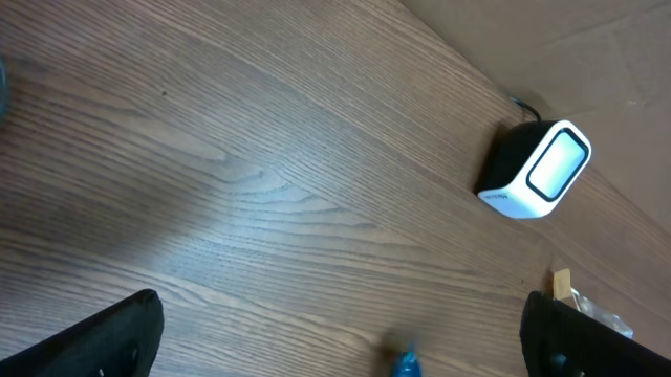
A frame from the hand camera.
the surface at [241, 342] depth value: 13 in
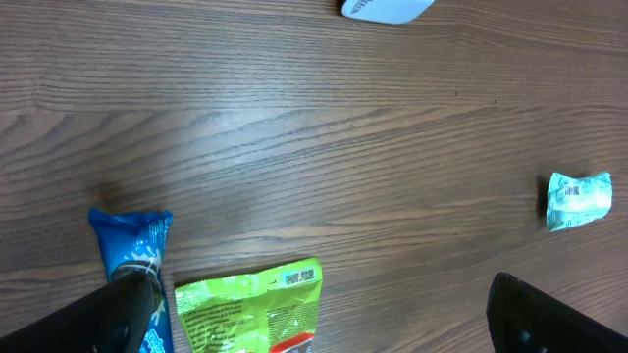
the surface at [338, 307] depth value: 14 in
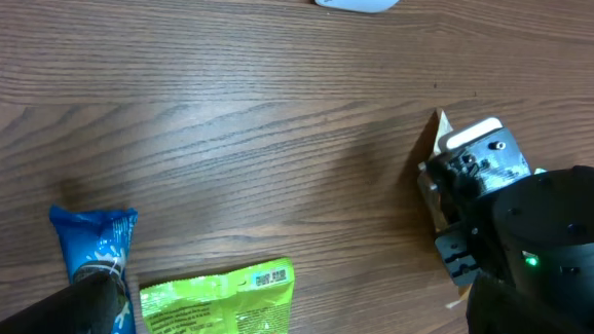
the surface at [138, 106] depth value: 11 in
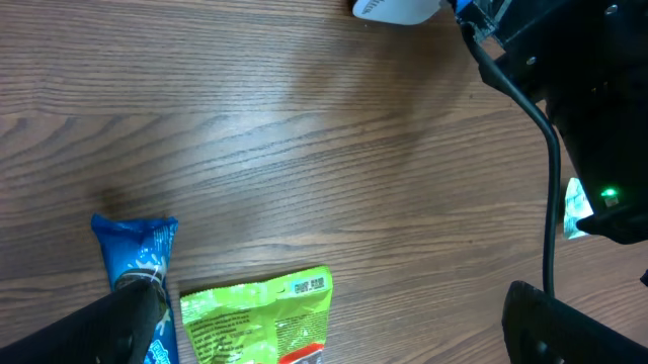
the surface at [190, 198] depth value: 11 in
